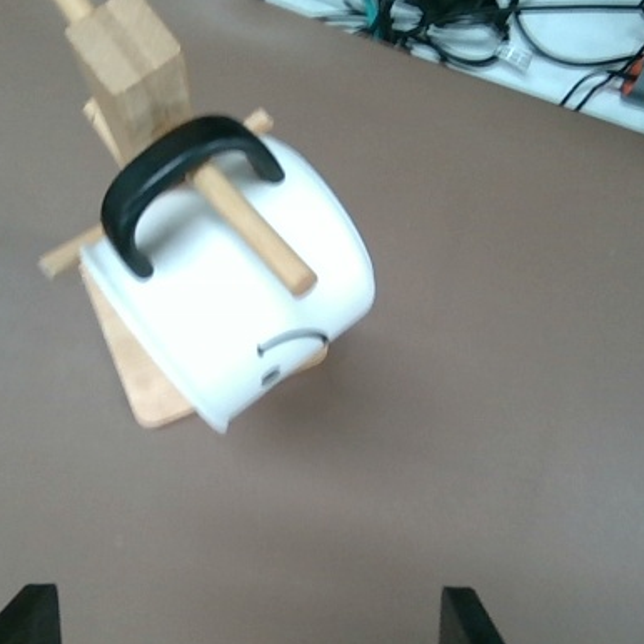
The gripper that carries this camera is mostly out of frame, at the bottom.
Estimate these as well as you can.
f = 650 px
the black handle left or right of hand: left
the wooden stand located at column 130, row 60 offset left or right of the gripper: 36 mm to the left
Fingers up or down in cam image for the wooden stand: up
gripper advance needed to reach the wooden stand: 36 mm
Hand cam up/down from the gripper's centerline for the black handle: up
